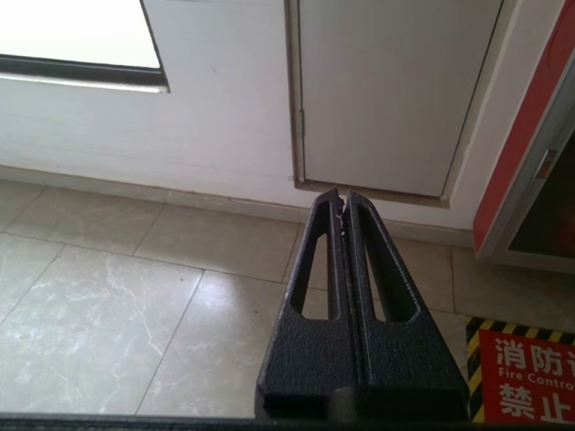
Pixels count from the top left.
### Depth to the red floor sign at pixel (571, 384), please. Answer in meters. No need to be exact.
1.08m

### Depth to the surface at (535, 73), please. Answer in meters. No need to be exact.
0.94m

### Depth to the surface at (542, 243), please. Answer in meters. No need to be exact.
1.11m

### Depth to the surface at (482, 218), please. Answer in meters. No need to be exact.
1.22m

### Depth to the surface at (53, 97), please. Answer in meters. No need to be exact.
1.42m

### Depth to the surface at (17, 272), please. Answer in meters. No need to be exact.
1.47m

